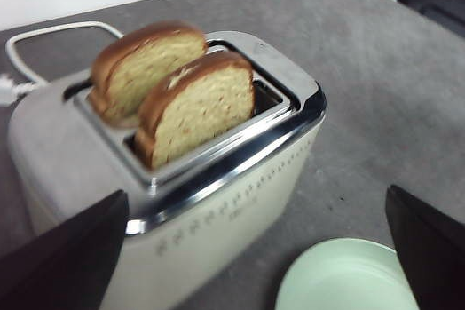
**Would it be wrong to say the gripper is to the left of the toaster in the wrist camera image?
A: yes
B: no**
A: yes

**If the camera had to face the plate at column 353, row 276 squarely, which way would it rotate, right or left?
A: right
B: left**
A: right

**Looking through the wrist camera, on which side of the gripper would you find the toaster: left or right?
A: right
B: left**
B: left

